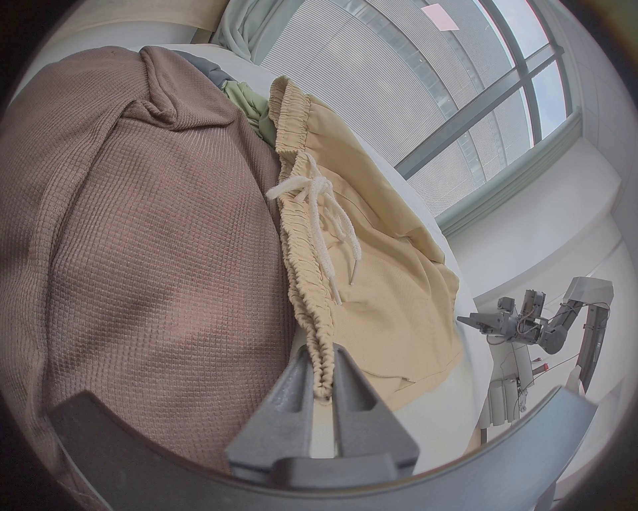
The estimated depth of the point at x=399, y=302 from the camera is 19.5 cm.
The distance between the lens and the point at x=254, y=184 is 11.7 cm.
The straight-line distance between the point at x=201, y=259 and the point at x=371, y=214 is 17.3 cm.
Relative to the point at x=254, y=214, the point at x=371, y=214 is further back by 8.6 cm.
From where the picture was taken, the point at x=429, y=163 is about 115.8 cm away.
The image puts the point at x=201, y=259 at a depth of 7.6 cm.
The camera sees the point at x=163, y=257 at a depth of 6.3 cm.
